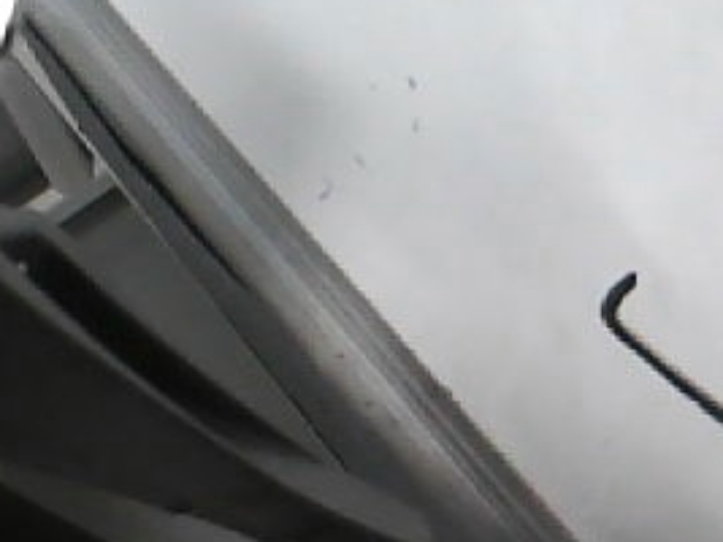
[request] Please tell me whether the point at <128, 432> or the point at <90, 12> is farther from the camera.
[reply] The point at <90, 12>
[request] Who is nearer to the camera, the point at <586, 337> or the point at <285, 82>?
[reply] The point at <586, 337>
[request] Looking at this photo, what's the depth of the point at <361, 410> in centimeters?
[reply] 27.2 centimetres
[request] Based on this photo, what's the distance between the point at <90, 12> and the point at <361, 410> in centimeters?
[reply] 12.1 centimetres
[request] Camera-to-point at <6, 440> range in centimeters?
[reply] 15.2 centimetres
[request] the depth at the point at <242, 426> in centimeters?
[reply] 16.4 centimetres
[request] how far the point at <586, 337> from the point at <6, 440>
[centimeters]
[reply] 11.9 centimetres
